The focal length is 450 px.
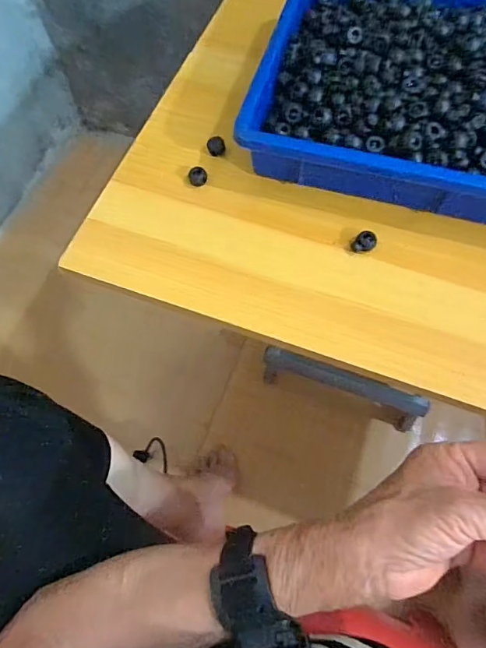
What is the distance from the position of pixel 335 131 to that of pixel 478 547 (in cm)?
32.5

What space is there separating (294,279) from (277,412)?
48.4 cm

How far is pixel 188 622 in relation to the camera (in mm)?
270

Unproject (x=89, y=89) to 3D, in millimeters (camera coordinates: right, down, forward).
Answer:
(-360, -548, 1065)

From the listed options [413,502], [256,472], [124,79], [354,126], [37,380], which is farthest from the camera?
[124,79]

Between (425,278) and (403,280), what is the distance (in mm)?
20

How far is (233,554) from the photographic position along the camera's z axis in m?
0.280

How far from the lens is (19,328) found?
94.8 centimetres

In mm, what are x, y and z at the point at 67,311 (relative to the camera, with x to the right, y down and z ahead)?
(-361, -26, 935)

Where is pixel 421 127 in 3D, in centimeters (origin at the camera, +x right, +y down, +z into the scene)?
(14.4, -15.9, 36.7)

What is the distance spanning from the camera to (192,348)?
875mm

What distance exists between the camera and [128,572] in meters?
0.294

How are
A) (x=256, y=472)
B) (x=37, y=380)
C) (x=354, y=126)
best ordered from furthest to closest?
(x=37, y=380)
(x=256, y=472)
(x=354, y=126)

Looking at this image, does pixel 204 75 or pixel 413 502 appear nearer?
pixel 413 502

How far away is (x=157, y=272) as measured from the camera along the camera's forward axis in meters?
0.384

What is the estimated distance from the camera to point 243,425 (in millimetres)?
838

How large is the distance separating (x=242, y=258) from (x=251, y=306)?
0.145 ft

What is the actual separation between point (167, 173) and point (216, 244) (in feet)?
0.328

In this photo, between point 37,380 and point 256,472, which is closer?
point 256,472

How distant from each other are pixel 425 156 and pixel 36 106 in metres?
0.941

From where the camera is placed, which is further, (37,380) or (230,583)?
(37,380)

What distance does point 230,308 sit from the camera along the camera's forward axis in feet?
1.253

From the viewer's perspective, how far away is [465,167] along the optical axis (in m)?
0.368
